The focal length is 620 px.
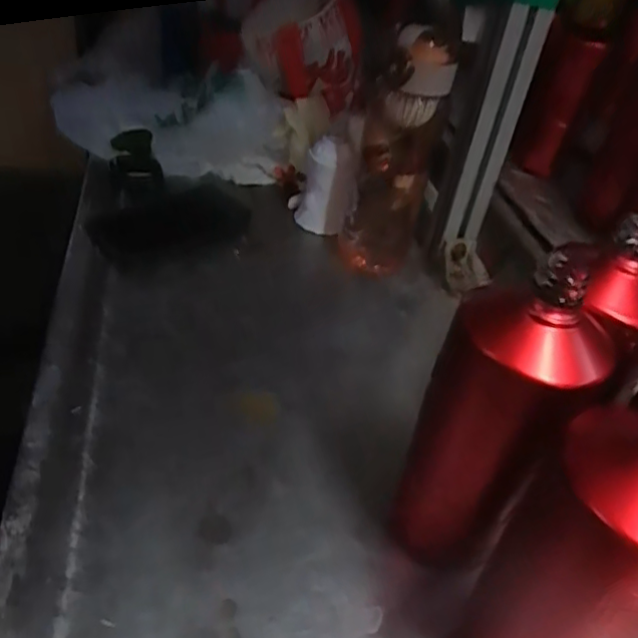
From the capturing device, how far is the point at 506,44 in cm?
58.6

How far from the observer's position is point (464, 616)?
370 mm

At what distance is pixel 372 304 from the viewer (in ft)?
2.131

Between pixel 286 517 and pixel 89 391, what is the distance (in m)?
0.173

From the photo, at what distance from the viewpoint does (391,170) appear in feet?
2.201

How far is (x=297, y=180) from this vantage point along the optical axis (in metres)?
0.857

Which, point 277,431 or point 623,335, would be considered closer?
point 623,335

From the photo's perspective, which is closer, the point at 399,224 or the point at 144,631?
the point at 144,631

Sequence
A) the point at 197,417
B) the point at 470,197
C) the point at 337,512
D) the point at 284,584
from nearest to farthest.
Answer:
the point at 284,584 → the point at 337,512 → the point at 197,417 → the point at 470,197

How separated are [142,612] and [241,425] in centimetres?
16.6

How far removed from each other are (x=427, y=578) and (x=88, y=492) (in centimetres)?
22.9

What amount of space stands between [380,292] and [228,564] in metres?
0.343

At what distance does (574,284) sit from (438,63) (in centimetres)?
37.5

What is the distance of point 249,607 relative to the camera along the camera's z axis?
365 millimetres

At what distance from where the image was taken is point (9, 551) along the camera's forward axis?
35.8 cm

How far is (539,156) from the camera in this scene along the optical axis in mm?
908

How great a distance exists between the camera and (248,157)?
846mm

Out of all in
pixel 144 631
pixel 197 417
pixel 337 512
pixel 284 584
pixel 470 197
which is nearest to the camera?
pixel 144 631

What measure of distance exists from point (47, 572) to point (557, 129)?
0.834m

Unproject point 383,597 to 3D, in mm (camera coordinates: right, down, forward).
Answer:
(40, 174, 385)

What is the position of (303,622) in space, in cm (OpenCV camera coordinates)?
(-0.9, 17.9, 36.4)

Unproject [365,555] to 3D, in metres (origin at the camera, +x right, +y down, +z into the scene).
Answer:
(0.031, 0.156, 0.407)
